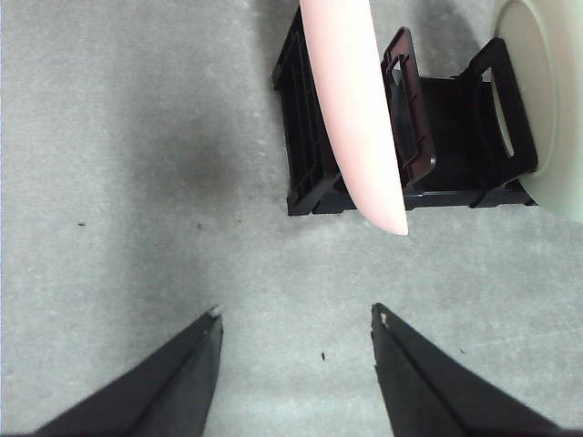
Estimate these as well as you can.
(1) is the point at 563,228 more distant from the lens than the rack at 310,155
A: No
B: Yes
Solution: B: Yes
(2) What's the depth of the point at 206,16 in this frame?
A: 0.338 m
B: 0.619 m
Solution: A: 0.338 m
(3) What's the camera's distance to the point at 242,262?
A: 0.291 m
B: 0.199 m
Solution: A: 0.291 m
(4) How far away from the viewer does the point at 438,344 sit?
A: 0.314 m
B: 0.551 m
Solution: A: 0.314 m
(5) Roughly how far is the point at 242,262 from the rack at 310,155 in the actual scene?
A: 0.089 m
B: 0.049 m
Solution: A: 0.089 m
